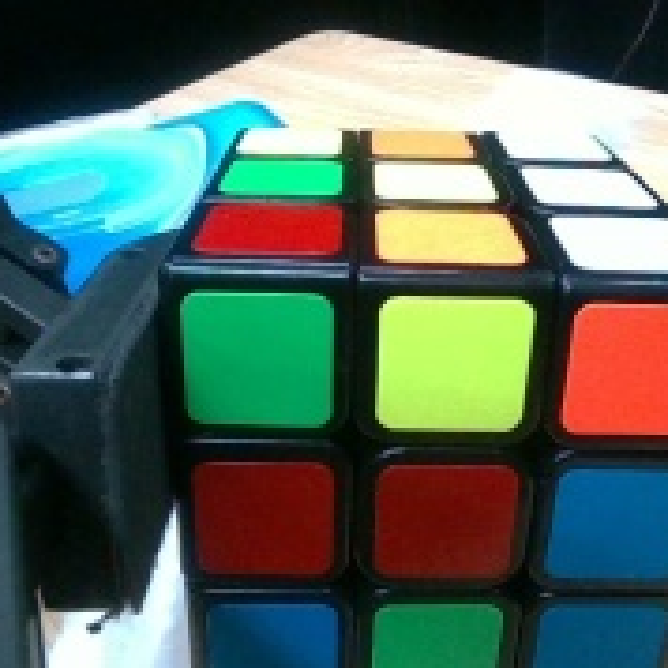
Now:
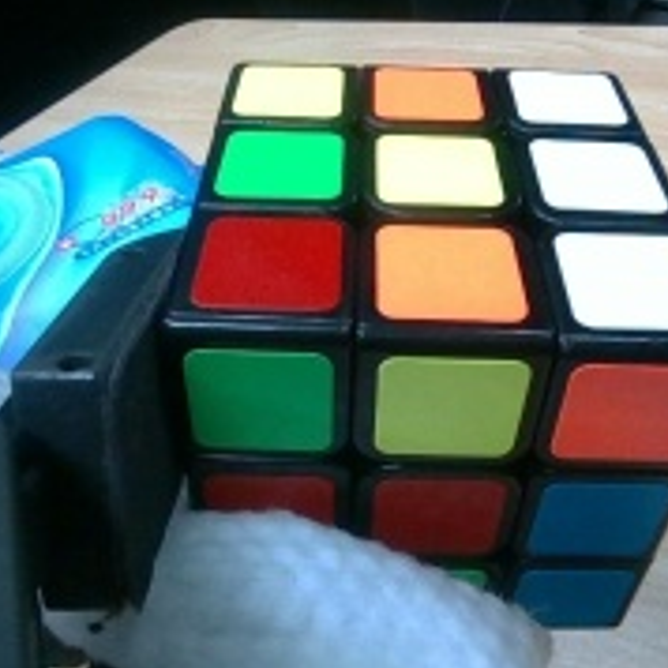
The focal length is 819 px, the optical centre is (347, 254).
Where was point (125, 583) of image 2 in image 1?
on the gripper
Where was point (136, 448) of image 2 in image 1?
on the gripper
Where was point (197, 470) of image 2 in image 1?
on the gripper
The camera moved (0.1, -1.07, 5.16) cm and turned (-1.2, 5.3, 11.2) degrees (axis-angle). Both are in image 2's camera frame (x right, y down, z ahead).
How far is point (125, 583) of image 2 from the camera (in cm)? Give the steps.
Match in image 1: it moves with the camera, so can't triangulate
Depth by eye ≈ 6.4 cm
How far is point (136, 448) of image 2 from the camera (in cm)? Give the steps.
Match in image 1: it moves with the camera, so can't triangulate
Depth by eye ≈ 6.4 cm
